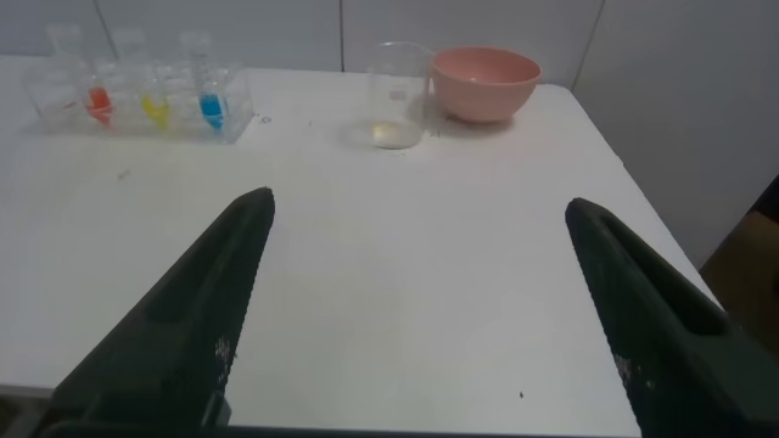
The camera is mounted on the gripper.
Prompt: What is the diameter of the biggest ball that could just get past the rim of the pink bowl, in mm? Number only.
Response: 140

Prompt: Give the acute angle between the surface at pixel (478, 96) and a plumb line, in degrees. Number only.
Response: 17

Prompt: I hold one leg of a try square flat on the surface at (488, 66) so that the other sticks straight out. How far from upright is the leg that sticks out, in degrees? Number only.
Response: 70

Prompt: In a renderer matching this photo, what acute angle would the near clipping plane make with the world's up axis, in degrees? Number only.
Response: 41

